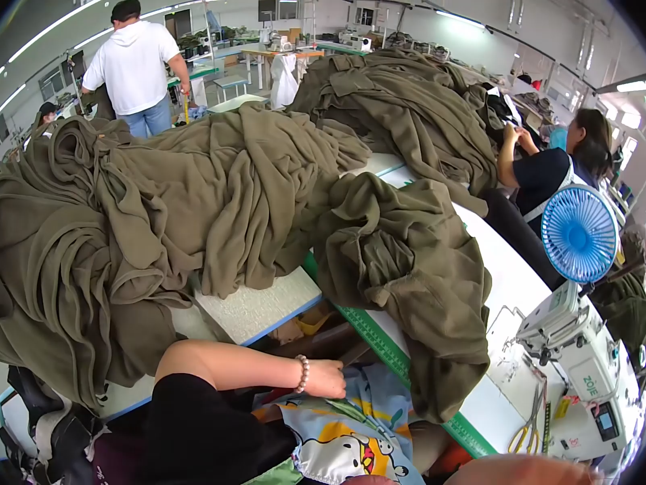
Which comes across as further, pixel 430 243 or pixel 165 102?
pixel 165 102

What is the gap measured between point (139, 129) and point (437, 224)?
186.5 centimetres

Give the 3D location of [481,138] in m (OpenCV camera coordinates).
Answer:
(0.560, -0.366, 0.694)

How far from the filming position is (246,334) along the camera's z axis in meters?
0.39

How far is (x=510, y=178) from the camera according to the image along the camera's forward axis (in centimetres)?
71.7

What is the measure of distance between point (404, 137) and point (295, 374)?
0.68 m

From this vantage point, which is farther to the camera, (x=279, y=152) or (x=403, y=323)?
(x=279, y=152)

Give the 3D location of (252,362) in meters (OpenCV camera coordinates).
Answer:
(-0.107, 0.183, 0.340)

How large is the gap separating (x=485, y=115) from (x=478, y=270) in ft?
3.30

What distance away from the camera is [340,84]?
28.63 inches

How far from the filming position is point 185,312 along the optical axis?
0.40 meters

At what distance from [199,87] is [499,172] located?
2615 millimetres

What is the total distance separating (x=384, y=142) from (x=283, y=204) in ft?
1.59

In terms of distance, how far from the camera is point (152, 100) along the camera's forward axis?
111.1 cm

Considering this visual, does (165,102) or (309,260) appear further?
(165,102)

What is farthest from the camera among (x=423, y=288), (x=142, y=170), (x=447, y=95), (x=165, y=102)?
(x=165, y=102)

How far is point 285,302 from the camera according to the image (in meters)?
0.44

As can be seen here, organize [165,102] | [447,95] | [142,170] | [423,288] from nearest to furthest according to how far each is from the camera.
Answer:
[423,288], [142,170], [447,95], [165,102]

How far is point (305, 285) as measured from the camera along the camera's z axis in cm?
46.1

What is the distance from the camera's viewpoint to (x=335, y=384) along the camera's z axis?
1.244 ft

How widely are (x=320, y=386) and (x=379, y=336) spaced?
0.465ft

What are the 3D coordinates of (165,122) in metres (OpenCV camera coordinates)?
(-1.085, -0.848, 1.339)

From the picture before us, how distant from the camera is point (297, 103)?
0.97m
